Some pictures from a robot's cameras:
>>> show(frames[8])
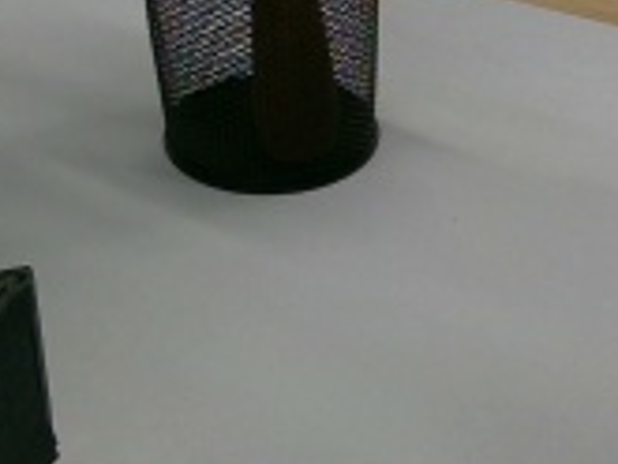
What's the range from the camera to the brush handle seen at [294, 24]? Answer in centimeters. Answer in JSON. {"estimate_cm": 26.1}
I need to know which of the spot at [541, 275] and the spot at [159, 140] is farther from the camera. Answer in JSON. {"estimate": "spot at [159, 140]"}
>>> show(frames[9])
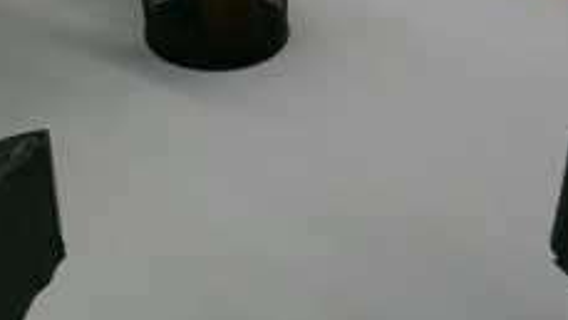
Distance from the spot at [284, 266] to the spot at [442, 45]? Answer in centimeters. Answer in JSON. {"estimate_cm": 17.9}
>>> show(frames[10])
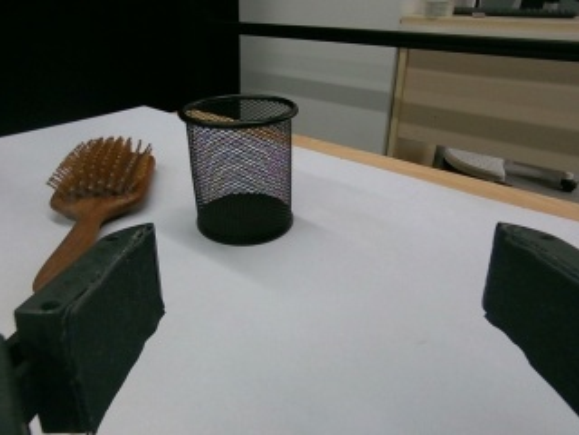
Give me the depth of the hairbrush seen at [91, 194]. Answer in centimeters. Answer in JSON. {"estimate_cm": 34.6}
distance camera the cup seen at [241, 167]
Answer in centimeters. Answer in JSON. {"estimate_cm": 28.4}
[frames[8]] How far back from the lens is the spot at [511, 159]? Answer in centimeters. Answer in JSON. {"estimate_cm": 30.8}
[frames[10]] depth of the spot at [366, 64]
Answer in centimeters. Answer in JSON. {"estimate_cm": 146.7}
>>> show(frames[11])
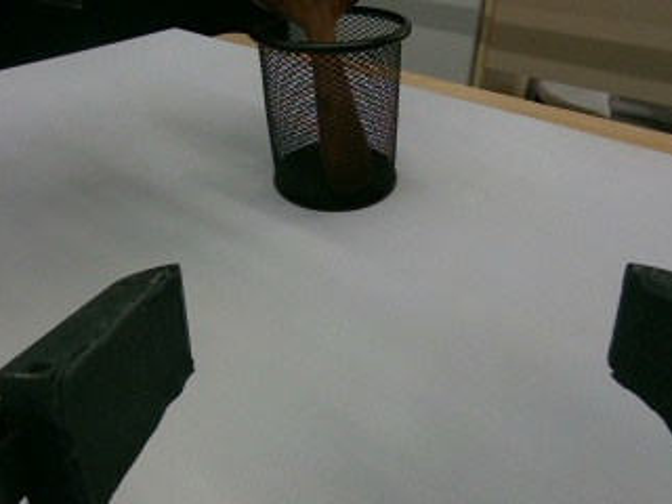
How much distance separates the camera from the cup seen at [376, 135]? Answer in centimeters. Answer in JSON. {"estimate_cm": 26.7}
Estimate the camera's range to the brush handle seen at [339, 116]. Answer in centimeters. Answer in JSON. {"estimate_cm": 25.1}
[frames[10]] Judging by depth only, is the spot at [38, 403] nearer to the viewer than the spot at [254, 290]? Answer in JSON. {"estimate": true}
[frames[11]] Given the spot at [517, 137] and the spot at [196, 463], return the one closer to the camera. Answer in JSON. {"estimate": "spot at [196, 463]"}
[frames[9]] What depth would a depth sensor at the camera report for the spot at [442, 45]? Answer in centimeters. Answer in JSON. {"estimate_cm": 30.9}
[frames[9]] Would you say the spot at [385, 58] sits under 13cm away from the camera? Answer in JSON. {"estimate": false}
